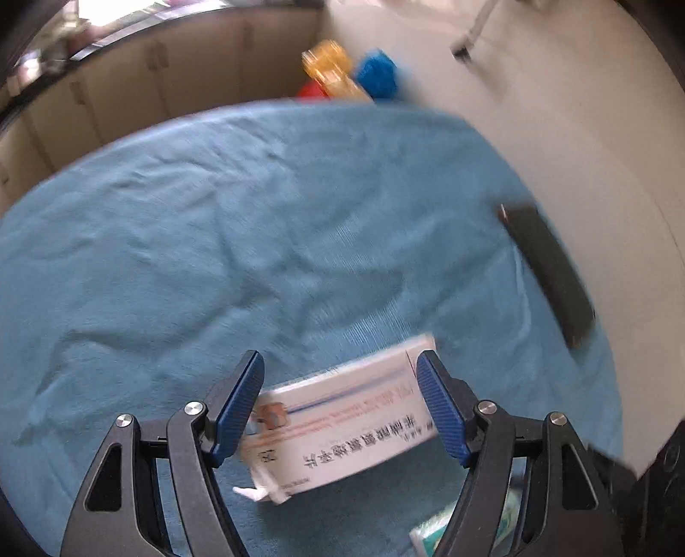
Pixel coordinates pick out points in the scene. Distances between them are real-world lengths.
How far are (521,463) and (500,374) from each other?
79mm

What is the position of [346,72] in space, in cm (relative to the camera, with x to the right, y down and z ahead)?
(1.5, -54.0, 50.9)

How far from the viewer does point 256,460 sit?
9.3 centimetres

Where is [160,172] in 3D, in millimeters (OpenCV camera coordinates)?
(-152, -94, 168)

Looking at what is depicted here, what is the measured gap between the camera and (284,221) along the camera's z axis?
0.17 metres

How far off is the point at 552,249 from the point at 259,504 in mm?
333

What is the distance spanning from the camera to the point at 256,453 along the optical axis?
94 millimetres

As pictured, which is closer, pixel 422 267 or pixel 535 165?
pixel 422 267

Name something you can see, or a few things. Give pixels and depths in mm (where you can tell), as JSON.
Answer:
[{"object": "white medicine box", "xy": [342, 428], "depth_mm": 108}, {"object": "pack", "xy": [433, 536]}, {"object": "blue cloth", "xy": [215, 236], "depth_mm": 154}]

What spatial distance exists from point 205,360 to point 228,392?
0.05m

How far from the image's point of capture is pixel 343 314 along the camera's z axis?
0.15m

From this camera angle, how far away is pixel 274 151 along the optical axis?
0.649ft

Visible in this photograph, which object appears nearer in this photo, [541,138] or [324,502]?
[324,502]

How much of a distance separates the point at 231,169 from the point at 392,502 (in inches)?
9.91

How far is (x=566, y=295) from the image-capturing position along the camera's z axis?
0.19 m

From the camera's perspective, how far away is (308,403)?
0.11 m

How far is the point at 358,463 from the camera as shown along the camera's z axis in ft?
0.34
